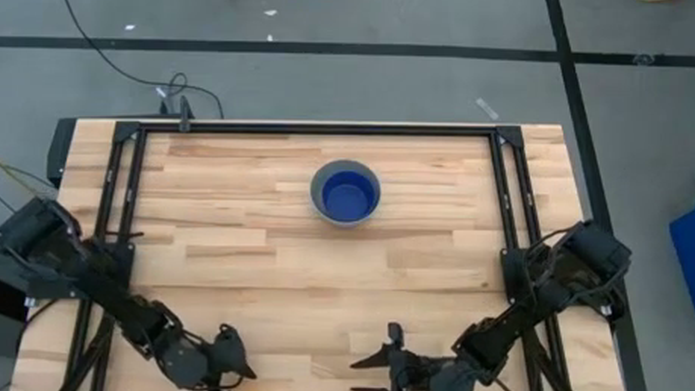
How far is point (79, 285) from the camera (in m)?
0.69
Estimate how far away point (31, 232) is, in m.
0.66
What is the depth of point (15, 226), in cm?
65.4
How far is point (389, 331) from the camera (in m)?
0.87
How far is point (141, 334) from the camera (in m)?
0.80
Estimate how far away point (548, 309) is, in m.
0.68
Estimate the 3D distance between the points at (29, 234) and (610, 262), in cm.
78.9
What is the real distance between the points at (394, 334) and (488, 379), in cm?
17.0
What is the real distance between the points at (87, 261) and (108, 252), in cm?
26.5
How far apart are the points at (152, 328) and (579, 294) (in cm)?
65.5
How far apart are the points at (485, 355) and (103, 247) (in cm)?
71.8
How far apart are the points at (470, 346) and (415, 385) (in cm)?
11.7
